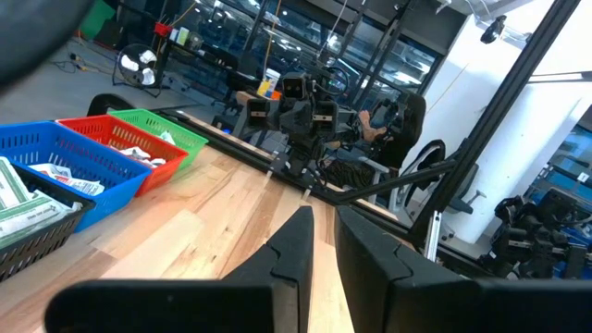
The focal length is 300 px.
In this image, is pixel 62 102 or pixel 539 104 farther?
pixel 539 104

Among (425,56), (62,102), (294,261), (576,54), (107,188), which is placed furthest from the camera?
(425,56)

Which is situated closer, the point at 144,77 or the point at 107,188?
the point at 107,188

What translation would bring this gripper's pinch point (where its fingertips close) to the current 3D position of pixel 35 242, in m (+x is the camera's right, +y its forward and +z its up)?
(-0.226, 0.135, -0.041)

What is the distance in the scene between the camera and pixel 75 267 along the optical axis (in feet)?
0.93

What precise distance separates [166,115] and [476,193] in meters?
3.93

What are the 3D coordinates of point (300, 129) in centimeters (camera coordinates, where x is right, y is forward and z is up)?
(0.4, 57.5, 7.7)

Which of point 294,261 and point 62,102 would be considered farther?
point 62,102

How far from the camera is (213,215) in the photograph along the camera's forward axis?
1.570 ft

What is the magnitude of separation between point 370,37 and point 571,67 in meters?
2.28

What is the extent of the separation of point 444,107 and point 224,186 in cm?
417.8

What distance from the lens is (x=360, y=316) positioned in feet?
0.26

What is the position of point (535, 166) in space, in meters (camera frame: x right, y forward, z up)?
(2.894, 3.615, 0.041)

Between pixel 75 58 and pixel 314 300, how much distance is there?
4.86 m

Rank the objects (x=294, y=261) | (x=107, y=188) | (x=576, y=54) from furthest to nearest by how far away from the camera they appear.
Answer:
(x=576, y=54) > (x=107, y=188) > (x=294, y=261)

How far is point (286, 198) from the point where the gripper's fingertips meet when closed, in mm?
575

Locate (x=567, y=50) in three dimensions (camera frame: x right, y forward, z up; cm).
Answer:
(296.8, 326.6, 131.0)

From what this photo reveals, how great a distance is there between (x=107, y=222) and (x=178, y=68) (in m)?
4.49

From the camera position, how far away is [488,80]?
12.782ft

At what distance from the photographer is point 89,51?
4.41 m

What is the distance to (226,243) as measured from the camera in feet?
1.39

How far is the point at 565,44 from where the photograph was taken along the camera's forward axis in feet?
10.72

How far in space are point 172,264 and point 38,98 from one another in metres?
3.07

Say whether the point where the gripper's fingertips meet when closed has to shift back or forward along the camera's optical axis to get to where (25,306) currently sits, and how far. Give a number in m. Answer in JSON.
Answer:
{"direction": "forward", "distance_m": 0.124}

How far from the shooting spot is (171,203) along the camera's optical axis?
45.3 cm

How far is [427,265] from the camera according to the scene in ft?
0.21

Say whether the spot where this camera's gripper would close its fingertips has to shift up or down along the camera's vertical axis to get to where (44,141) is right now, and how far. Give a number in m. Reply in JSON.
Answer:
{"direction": "up", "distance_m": 0.056}
